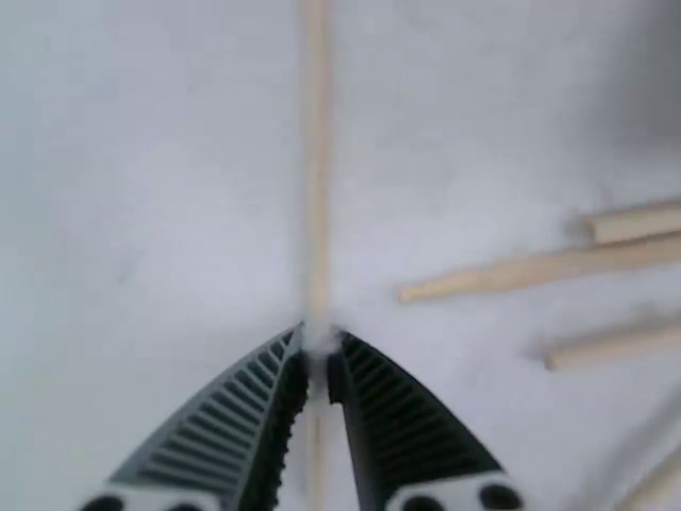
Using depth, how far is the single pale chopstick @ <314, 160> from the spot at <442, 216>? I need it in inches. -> 1.4 inches
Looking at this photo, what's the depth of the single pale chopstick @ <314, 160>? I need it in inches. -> 4.7 inches
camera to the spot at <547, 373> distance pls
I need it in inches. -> 5.0 inches
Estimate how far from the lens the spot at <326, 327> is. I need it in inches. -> 5.1 inches
